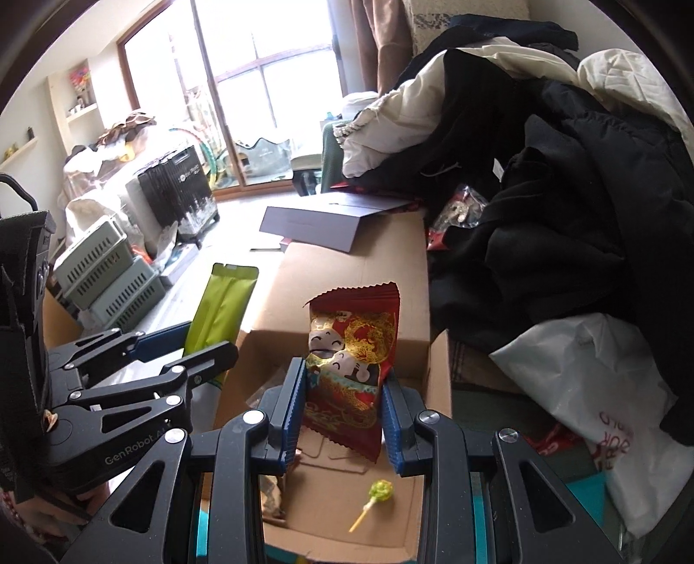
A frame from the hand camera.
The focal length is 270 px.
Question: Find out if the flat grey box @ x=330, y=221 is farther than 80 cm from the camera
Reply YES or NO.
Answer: NO

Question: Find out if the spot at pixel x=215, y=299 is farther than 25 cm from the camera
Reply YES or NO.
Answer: NO

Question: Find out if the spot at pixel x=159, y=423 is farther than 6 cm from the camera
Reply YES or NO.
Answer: YES

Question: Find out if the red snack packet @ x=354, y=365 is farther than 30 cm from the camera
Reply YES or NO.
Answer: NO

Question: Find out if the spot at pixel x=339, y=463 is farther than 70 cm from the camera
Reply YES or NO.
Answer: NO

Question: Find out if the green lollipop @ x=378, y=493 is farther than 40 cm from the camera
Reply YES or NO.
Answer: NO

